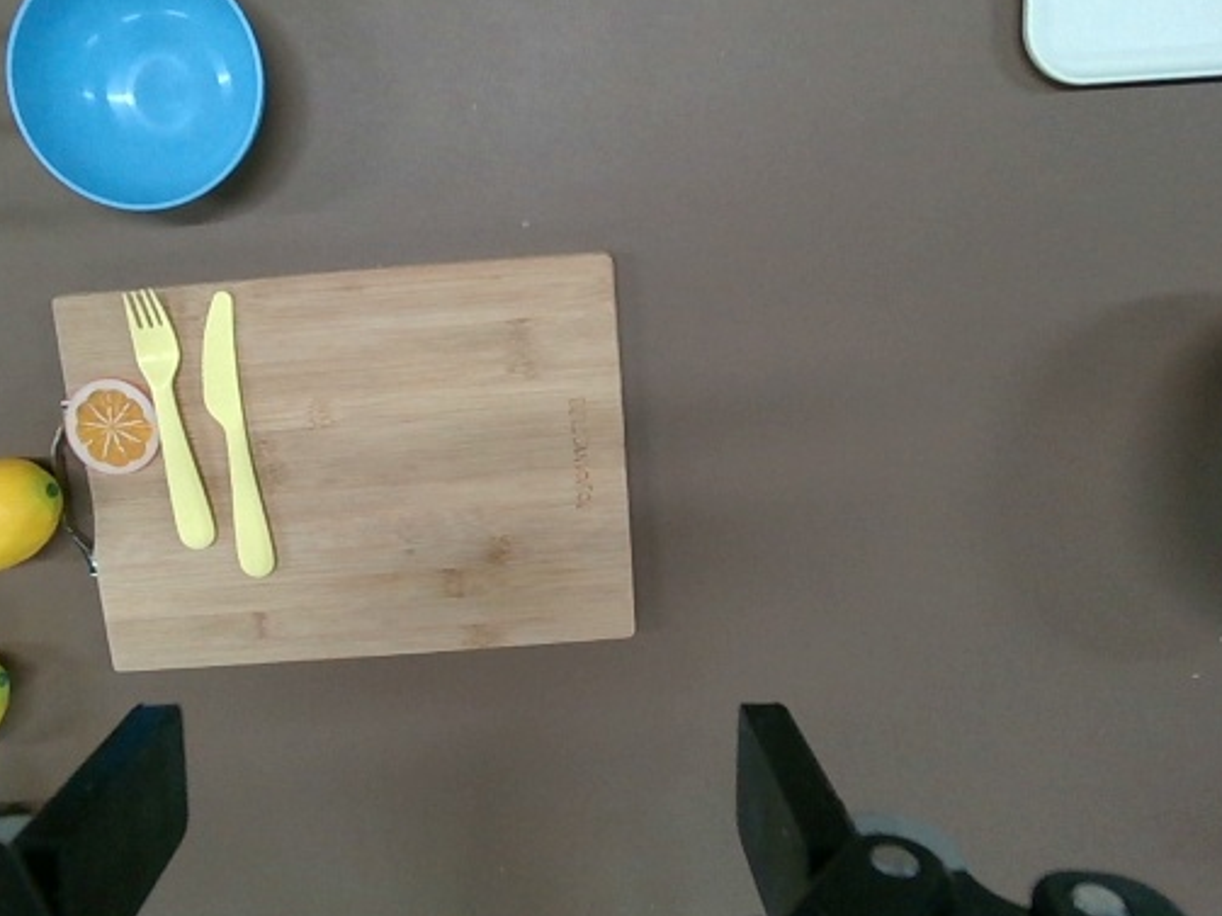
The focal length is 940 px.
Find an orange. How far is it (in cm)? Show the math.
Location: (112, 426)
Opposite edges: (111, 380), (111, 472)
Size in pixels = 472 - 380 = 92 px
Real size ~ 5.6 cm
Distance = focal length * real size / size in pixels = 940 * 5.6 / 92 = 57.2 cm
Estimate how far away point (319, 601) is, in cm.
57.8
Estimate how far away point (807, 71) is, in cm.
53.7
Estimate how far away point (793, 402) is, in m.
0.57
